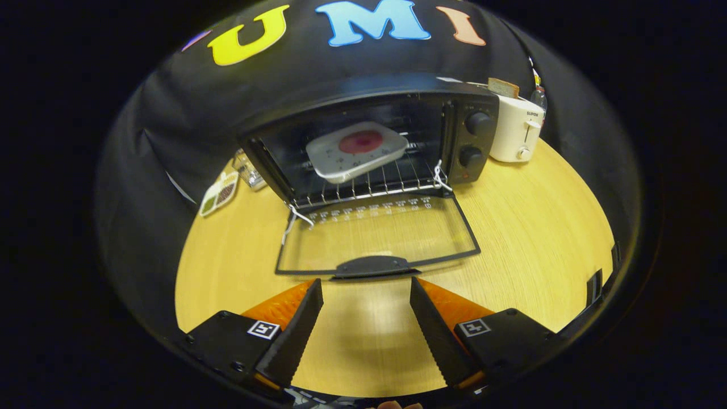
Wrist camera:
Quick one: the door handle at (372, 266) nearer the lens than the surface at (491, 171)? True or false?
True.
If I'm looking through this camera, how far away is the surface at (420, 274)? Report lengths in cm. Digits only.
21.1
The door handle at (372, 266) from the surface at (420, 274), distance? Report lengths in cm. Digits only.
6.5
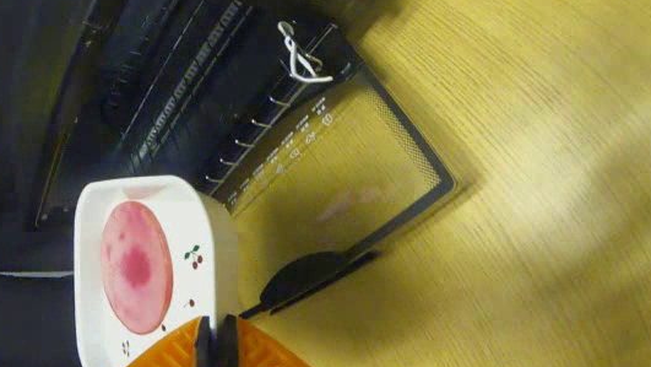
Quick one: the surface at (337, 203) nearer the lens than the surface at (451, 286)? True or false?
False.
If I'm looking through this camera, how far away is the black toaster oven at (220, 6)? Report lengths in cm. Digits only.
28.9
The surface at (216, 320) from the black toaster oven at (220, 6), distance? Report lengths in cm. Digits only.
27.9
